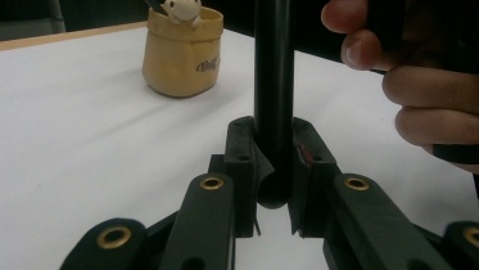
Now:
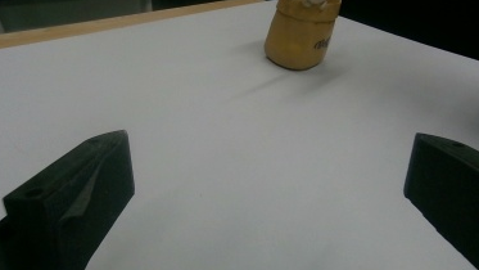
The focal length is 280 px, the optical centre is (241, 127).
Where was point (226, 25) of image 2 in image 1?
[111, 50]
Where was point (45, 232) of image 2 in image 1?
on the gripper
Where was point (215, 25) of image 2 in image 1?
[96, 50]
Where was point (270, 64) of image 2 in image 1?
[150, 94]
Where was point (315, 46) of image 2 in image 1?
[197, 69]
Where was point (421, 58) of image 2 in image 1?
[323, 75]
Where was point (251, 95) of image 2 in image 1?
[111, 134]
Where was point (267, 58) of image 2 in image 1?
[148, 86]
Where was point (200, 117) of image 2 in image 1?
[22, 174]
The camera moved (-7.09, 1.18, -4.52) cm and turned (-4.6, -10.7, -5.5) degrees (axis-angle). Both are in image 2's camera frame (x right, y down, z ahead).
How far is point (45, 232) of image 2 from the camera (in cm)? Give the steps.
Same point in image 1: it moves with the camera, so can't triangulate
Depth by eye ~ 5.5 cm
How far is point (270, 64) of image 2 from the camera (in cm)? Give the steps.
Same point in image 1: (150, 94)
Lens distortion: small
Without the rotation = (150, 94) rotated by (4.6, 10.7, 5.5) degrees = (209, 67)
Shift in x = 209 - 270 = -61 px
Pixels from centre = 209 - 241 = -32 px
Depth = (focal length * move right - pixels from centre * move ahead) / shift = (280 * (-7.09) - (-32) * (-4.52)) / (-61) = (-1985.2 - 144.64) / (-61) = -2129.84 / (-61) = 34.9 cm
